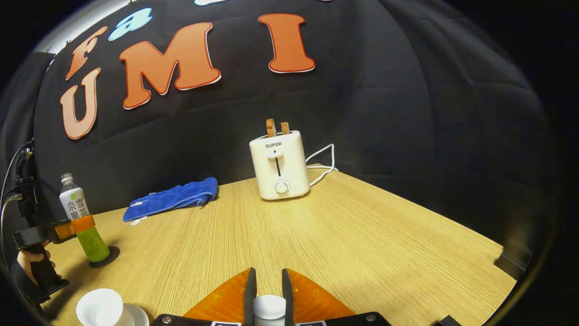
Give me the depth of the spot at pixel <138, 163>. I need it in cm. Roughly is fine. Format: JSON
{"estimate_cm": 55}

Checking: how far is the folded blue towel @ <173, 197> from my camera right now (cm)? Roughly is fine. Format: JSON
{"estimate_cm": 53}

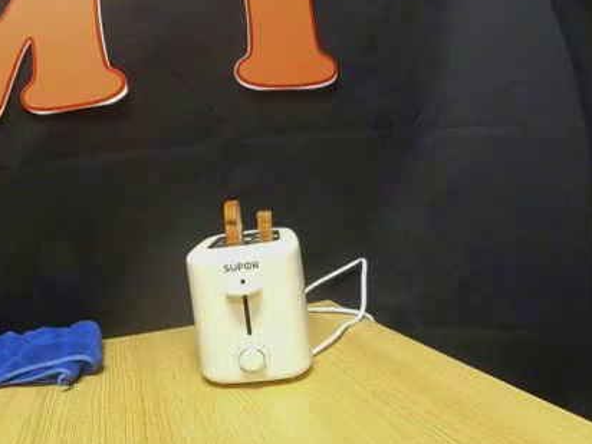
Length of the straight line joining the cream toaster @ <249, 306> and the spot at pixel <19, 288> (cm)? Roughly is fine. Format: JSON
{"estimate_cm": 41}

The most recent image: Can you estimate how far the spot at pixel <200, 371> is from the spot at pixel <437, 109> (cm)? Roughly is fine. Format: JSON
{"estimate_cm": 63}

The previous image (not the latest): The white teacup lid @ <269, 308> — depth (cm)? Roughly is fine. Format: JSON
{"estimate_cm": 8}

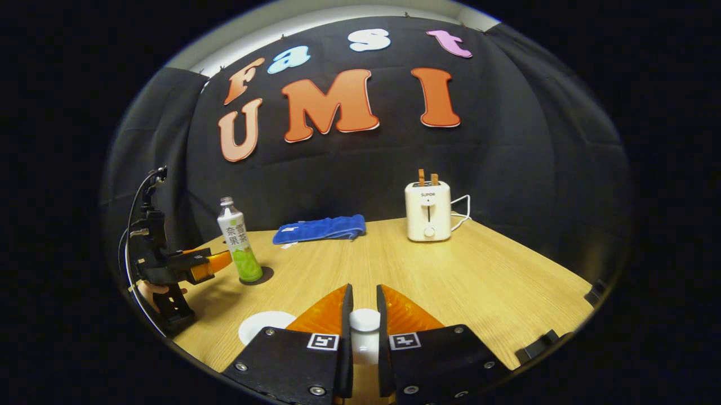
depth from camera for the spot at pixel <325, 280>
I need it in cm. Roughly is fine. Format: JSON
{"estimate_cm": 34}

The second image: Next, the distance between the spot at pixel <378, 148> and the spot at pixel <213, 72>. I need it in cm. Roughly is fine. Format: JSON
{"estimate_cm": 31}

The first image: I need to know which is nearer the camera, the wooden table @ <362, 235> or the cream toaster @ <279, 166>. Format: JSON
{"estimate": "wooden table"}

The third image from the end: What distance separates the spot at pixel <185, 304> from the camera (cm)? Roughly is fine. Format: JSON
{"estimate_cm": 14}

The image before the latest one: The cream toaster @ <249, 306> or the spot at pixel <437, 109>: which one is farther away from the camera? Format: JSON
{"estimate": "spot at pixel <437, 109>"}

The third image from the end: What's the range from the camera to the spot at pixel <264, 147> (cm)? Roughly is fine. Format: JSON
{"estimate_cm": 43}

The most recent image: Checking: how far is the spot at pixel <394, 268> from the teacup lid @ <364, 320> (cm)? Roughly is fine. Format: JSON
{"estimate_cm": 28}

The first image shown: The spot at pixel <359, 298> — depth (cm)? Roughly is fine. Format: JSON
{"estimate_cm": 14}

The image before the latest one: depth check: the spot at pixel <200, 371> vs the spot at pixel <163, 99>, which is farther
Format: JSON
{"estimate": "spot at pixel <163, 99>"}

